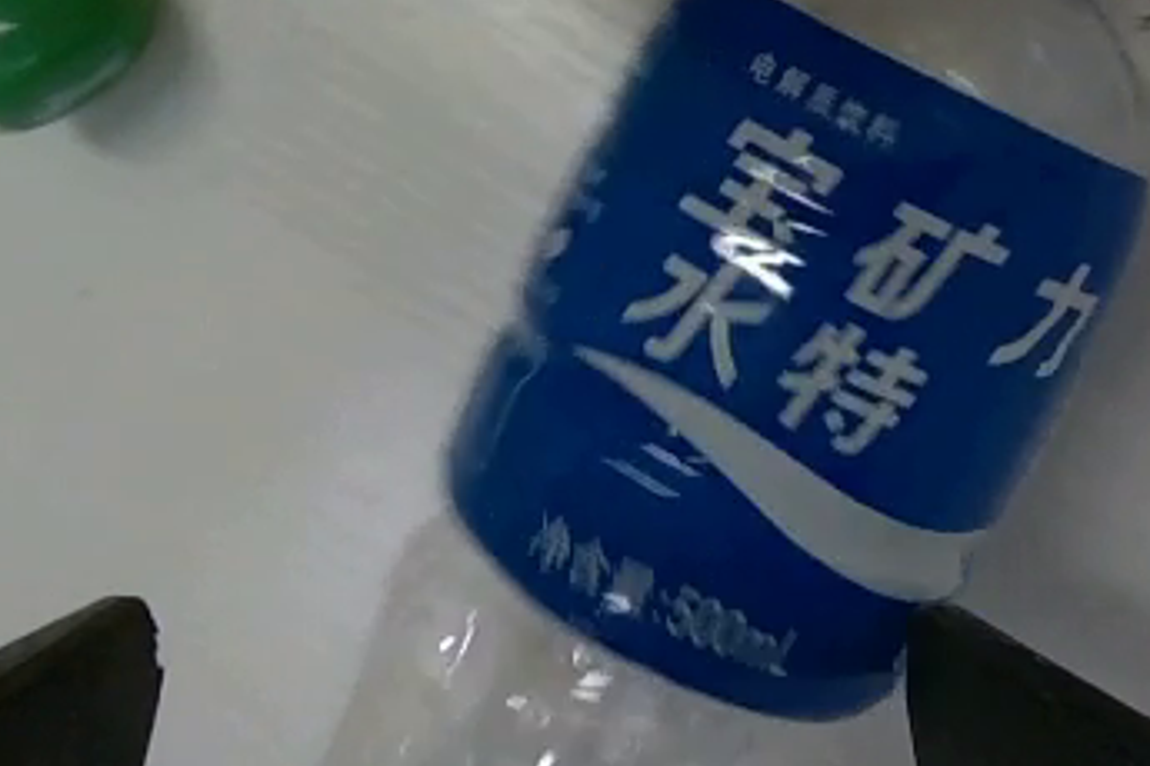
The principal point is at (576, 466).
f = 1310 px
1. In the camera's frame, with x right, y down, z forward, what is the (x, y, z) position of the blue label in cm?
(2.5, -1.8, 13.3)
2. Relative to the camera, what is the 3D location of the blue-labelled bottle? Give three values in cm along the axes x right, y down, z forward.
(2.1, -1.0, 13.5)
